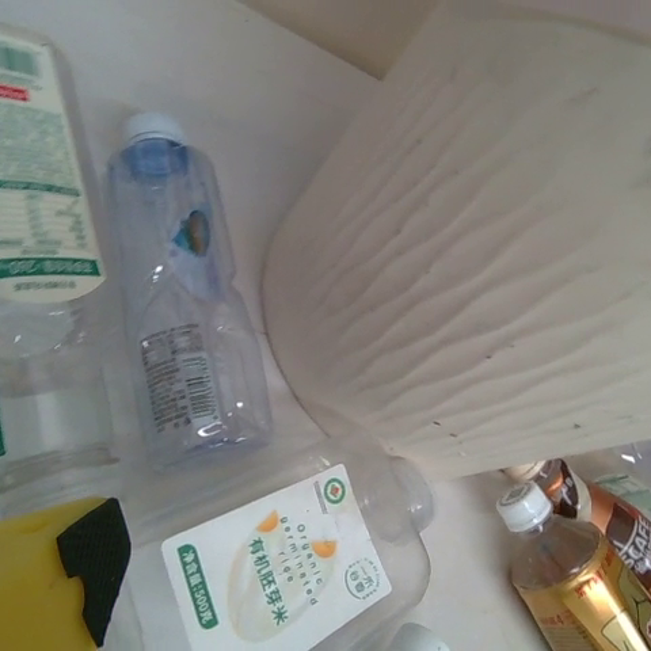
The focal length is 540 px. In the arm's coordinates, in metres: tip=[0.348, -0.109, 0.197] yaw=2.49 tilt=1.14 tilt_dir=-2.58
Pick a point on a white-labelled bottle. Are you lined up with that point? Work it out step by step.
White-labelled bottle: pixel (275, 570)
Going straight down, the gripper lands at: (166, 589)
Error right in the image ≈ 0.041 m
Error up in the image ≈ 0.010 m
Image right, in the arm's axes = (cos(yaw), sin(yaw)) = (cos(2.49), sin(2.49)) = (-0.795, 0.606)
Image up, in the arm's axes = (-sin(yaw), cos(yaw)) = (-0.606, -0.795)
Move = error right × image right + error up × image up = 0.041 × (-0.795, 0.606) + 0.010 × (-0.606, -0.795) = (-0.039, 0.017) m
New position = tip + move = (0.348, -0.109) + (-0.039, 0.017) = (0.309, -0.092) m
Distance to move = √((-0.039)² + 0.017²) = 0.043 m
Lined up (within 0.02 m)? 0.043 ≥ 0.02, so no
